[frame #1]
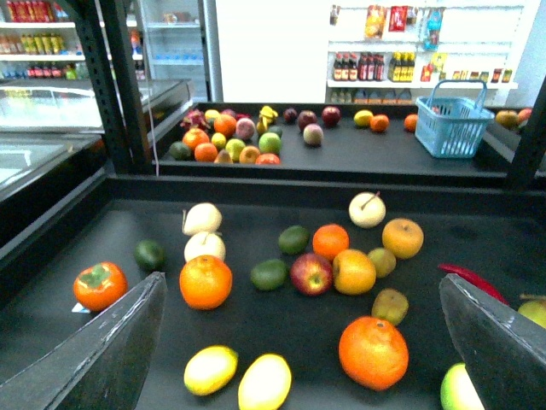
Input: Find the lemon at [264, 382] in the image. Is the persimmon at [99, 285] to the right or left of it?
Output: Left.
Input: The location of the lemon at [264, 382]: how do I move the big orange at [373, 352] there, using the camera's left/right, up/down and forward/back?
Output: Left: 15.2 cm; down: 3.5 cm; back: 1.4 cm.
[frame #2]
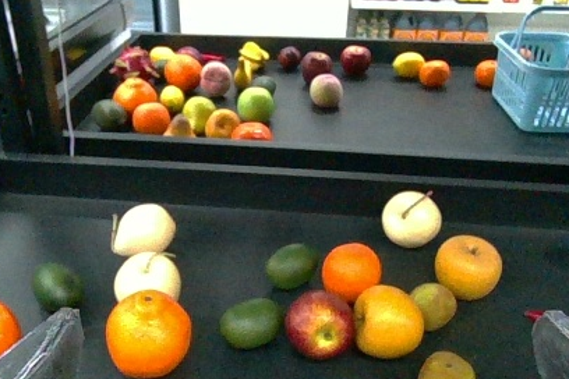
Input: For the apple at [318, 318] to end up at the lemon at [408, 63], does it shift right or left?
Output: Right.
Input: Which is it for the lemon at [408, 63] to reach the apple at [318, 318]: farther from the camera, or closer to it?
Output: Closer.
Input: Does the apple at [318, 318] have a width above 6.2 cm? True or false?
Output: True.
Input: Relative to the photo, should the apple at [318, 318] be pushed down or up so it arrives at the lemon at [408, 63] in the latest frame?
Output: Up.
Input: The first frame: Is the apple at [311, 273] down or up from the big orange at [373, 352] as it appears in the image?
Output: Up.
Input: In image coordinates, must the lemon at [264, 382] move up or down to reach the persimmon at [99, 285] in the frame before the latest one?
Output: Up.
